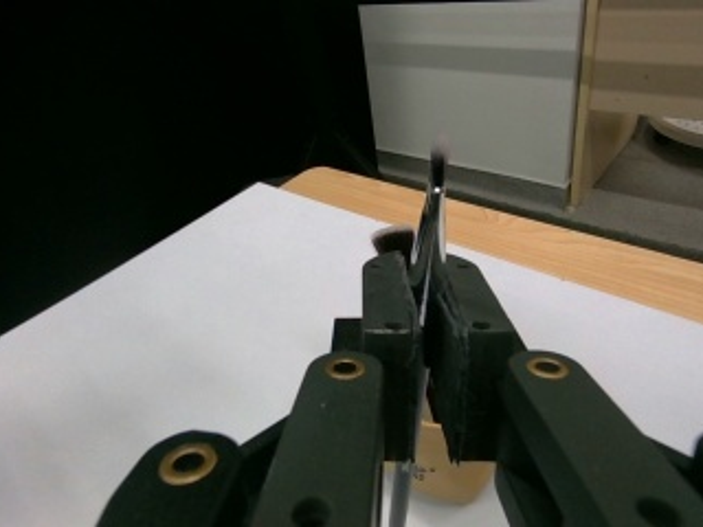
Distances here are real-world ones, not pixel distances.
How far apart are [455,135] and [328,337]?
135.9 centimetres

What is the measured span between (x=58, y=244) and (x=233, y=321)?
806 millimetres

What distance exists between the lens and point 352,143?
1594mm

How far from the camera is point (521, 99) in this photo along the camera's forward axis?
4.556 feet

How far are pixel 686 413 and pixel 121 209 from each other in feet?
3.707

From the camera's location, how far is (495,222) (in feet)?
1.628

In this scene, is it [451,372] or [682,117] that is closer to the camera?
[451,372]

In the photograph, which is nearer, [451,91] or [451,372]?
[451,372]

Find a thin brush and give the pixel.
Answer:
(431,236)

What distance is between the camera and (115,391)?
38.0cm

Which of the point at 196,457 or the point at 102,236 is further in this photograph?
the point at 102,236

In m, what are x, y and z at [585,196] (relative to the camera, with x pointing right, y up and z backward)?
(0.772, 0.221, -1.531)

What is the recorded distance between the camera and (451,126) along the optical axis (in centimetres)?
157.8

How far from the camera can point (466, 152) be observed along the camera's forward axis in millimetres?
1606

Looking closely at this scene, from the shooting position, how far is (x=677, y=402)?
11.05 inches

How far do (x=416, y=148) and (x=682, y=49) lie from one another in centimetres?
83.9

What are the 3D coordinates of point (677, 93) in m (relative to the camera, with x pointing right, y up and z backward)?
(0.832, 0.435, -1.168)

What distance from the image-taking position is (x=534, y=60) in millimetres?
1305
